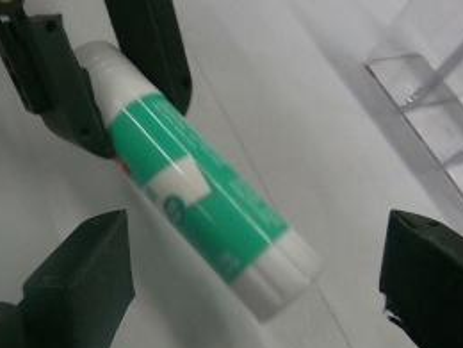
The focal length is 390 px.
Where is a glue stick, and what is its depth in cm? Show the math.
Location: (239, 234)
Edges: (90, 77), (297, 296)
Span in pixels = √((297 - 90)² + (296 - 77)²) = 301 px
Actual span ≈ 8.6 cm
Distance = focal length · actual span / span in pixels = 390 · 8.6 / 301 = 11.1 cm
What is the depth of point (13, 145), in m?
0.16
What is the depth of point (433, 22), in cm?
20.6
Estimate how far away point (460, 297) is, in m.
0.07
